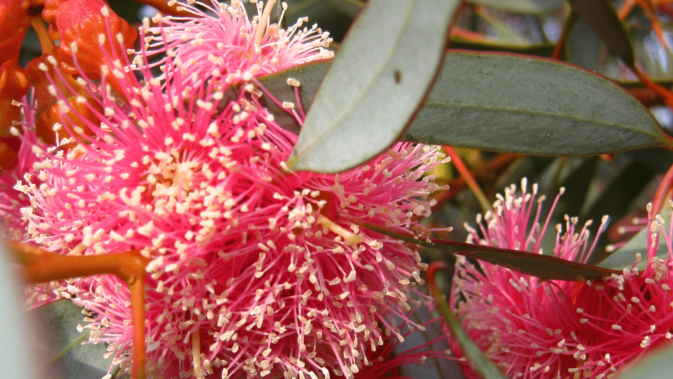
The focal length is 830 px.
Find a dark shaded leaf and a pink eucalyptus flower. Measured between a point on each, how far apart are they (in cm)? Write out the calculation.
Dark shaded leaf: pixel (508, 107), depth ≈ 11.0 cm
Pink eucalyptus flower: pixel (222, 214), depth ≈ 10.5 cm
Gap in the image plane ≈ 3.9 cm
Depth gap = 11.0 − 10.5 = 0.5 cm
Straight-line distance = √(gap in the image plane² + depth gap²) = √(3.9² + 0.5²) = 3.9 cm
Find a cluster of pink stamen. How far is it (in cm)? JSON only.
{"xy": [661, 314], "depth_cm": 12.4}
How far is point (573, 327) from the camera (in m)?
0.132
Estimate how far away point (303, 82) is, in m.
0.106
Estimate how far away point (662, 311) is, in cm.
12.3
